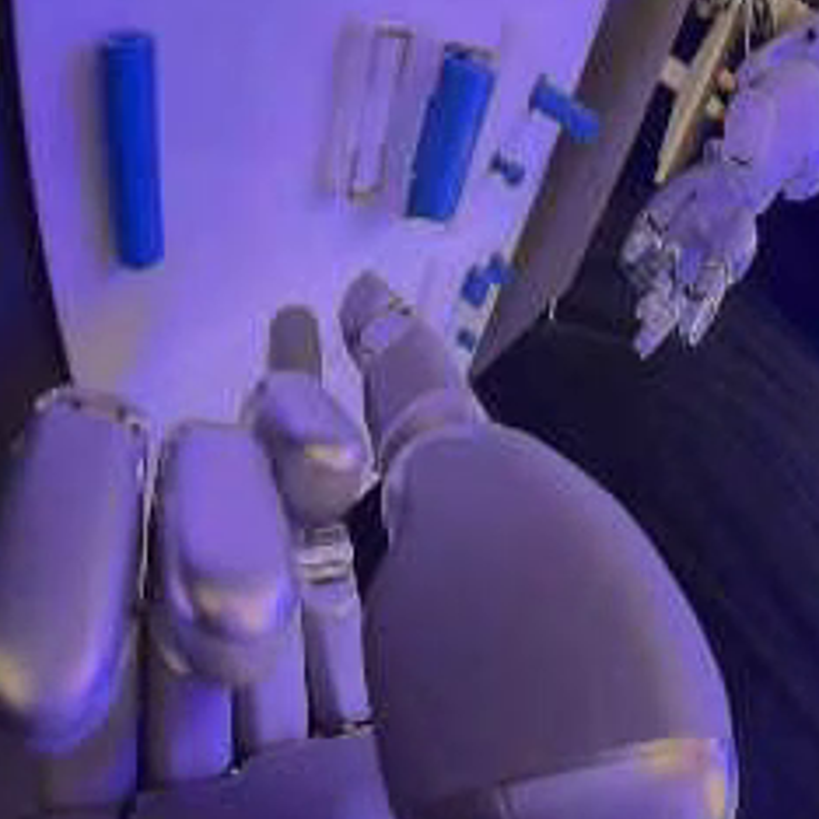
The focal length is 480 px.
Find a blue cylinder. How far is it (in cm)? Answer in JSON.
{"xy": [127, 57], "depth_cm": 8.5}
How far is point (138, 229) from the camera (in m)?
0.11
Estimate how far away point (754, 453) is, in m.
1.29
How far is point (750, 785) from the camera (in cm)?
73.0
